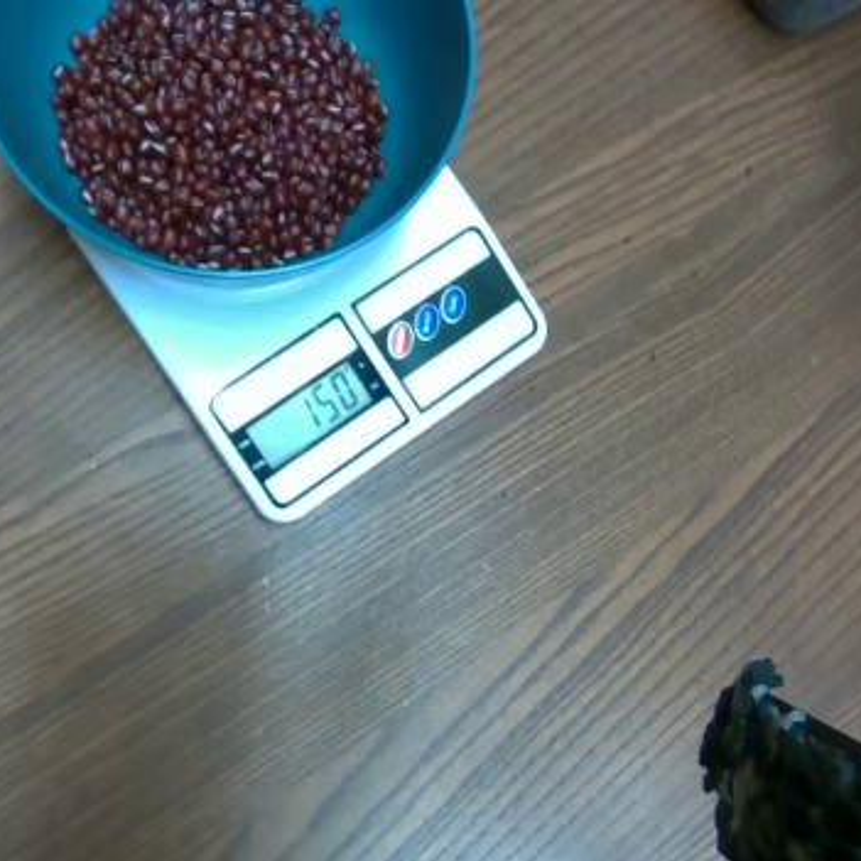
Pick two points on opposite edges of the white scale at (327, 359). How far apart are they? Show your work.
Real span ≈ 15.0 cm
Opposite edges: (176, 386), (464, 194)
Span in the image = √((464 − 176)² + (386 − 194)²) = 346 px
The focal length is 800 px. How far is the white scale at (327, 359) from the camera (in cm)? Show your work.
Distance from the camera = focal length × real span / span in the image = 800 × 15.0 / 346 = 34.7 cm
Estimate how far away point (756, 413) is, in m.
0.38
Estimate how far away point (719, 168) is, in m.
0.39
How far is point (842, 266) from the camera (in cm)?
39.6
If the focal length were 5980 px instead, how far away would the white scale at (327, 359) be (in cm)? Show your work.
Distance from the camera = focal length × real span / span in the image = 5980 × 15.0 / 346 = 259.2 cm
